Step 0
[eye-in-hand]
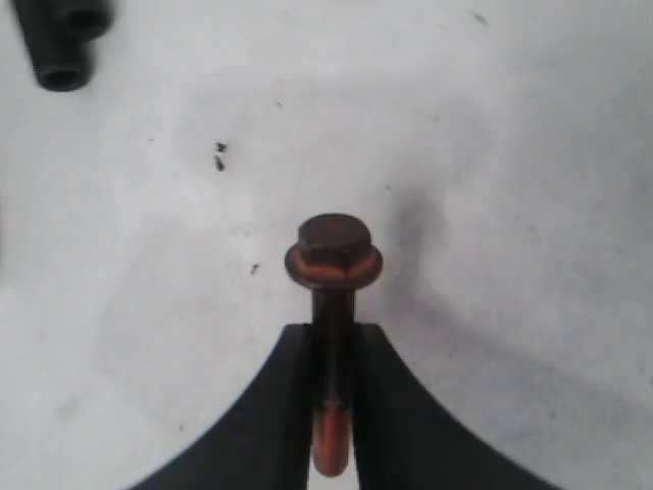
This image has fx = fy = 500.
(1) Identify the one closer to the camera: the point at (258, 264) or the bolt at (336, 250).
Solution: the bolt at (336, 250)
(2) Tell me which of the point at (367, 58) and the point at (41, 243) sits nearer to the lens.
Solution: the point at (367, 58)
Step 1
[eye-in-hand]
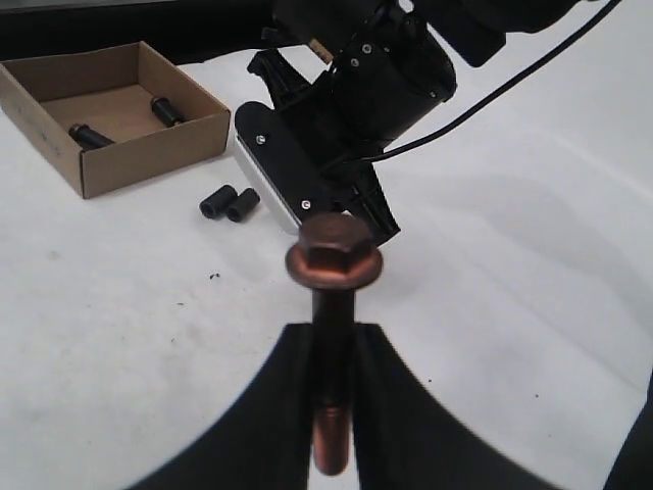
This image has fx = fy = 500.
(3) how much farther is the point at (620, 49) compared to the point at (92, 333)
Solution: 298 mm
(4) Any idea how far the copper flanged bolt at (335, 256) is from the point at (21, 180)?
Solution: 414 mm
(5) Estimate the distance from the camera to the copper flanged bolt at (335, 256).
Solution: 94 mm
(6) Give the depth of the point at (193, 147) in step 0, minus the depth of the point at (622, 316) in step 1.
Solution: -314 mm
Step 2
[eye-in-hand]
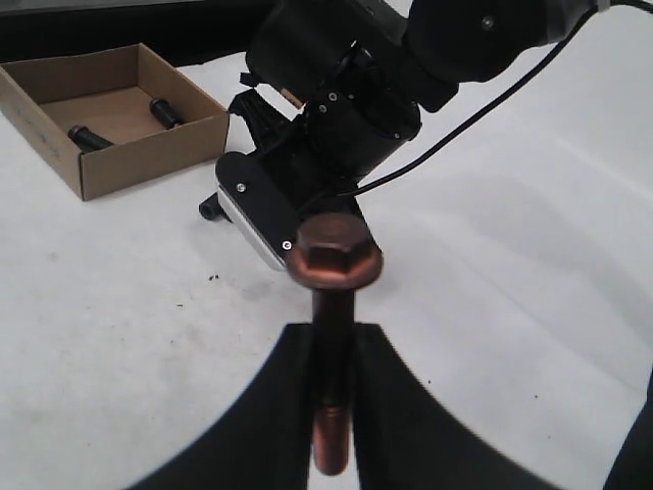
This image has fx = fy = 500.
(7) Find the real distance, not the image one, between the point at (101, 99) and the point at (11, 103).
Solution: 98 mm
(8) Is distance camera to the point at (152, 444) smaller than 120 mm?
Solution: nope
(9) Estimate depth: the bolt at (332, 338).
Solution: 104 mm
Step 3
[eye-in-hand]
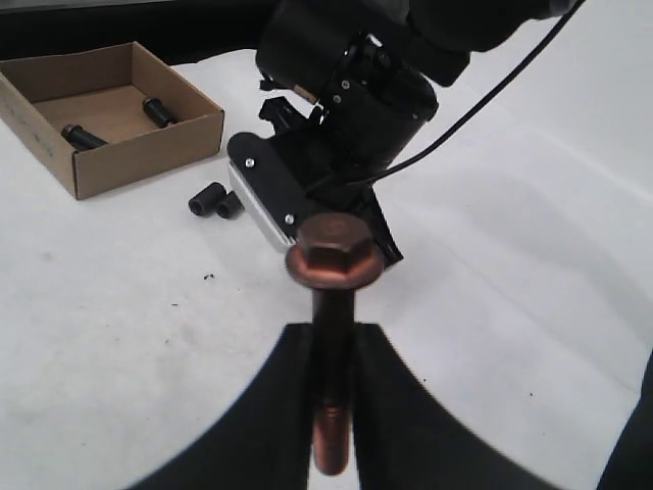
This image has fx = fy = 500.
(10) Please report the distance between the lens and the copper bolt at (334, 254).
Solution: 98 mm
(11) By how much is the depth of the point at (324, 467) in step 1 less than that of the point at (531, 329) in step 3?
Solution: 316 mm
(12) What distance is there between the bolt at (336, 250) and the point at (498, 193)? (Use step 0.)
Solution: 52 mm
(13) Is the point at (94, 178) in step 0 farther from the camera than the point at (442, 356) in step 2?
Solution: nope
